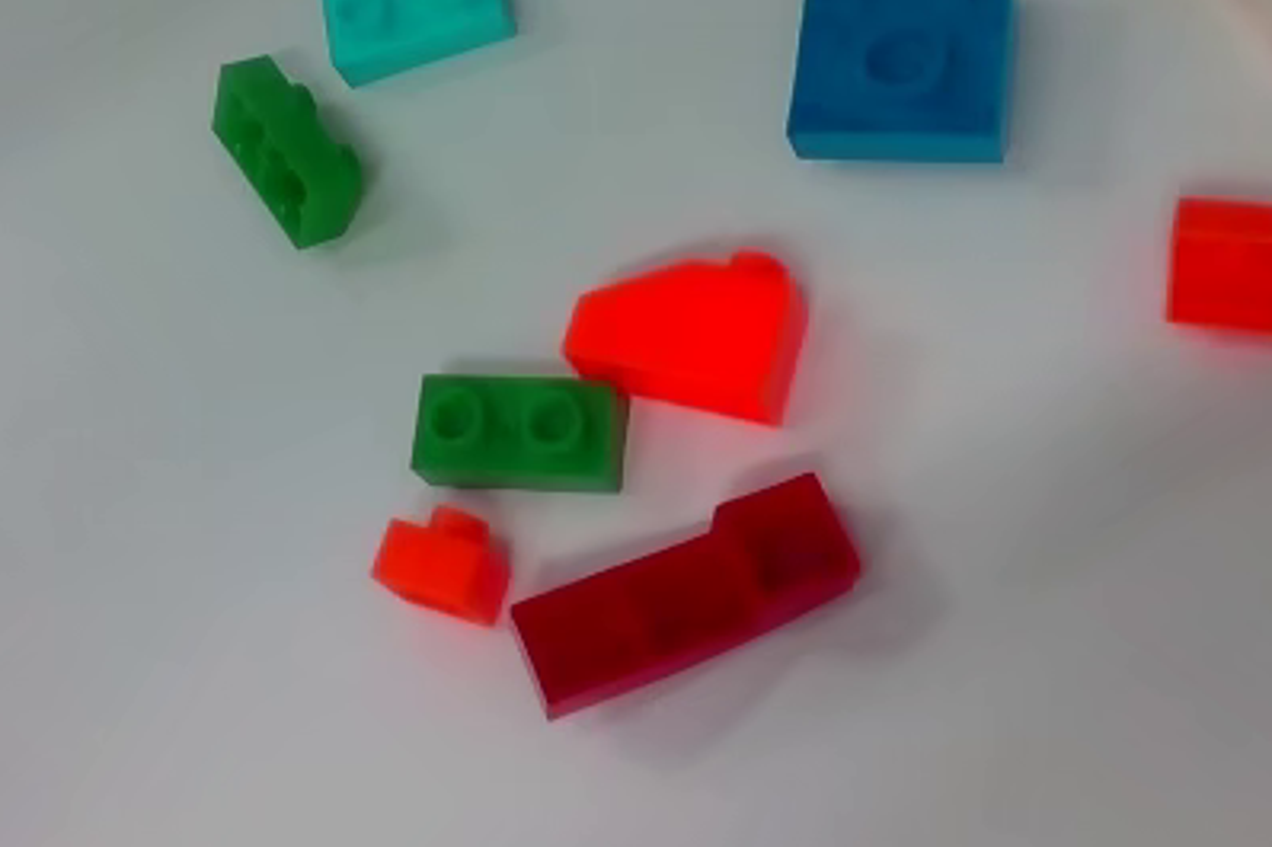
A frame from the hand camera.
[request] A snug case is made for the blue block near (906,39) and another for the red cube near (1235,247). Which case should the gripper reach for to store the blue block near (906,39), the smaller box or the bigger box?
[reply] the bigger box
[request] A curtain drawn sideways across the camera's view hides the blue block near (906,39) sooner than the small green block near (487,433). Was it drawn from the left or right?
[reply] right
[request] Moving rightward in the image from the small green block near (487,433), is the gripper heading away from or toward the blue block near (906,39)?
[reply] toward
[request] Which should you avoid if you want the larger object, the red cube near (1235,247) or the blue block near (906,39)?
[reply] the red cube
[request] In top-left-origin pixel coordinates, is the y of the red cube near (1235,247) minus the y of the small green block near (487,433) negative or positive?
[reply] negative
